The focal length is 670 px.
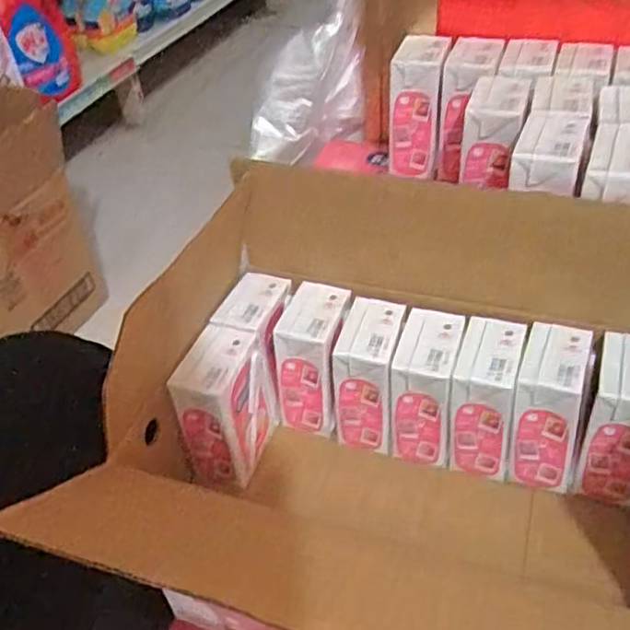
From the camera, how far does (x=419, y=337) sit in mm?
485

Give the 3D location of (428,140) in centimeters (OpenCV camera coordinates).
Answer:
(10.1, -15.6, 59.8)

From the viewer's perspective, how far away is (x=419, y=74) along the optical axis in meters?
0.565

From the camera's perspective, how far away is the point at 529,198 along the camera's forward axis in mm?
432

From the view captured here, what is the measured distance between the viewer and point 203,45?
70.80 inches

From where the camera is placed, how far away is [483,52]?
57.4 centimetres

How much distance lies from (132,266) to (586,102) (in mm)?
1485

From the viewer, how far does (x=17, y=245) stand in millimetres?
1064

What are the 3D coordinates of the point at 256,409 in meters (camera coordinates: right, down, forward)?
(-0.044, 0.071, 0.506)

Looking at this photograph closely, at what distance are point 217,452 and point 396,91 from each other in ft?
1.132

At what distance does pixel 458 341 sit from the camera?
0.484 m

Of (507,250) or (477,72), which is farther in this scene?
(477,72)

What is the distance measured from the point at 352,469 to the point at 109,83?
4.686 feet

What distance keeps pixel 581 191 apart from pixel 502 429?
0.566ft

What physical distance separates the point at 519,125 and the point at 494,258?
0.100 meters

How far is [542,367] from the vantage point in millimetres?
449

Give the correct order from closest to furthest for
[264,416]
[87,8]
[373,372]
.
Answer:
[373,372] → [264,416] → [87,8]

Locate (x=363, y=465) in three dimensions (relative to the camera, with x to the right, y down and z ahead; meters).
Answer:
(0.038, 0.118, 0.527)

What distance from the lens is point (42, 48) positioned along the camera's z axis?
141.4cm

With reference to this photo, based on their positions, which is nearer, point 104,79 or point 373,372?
point 373,372

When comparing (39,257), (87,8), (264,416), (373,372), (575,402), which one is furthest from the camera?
(87,8)

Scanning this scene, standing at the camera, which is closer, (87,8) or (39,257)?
(39,257)

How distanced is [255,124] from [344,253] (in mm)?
227
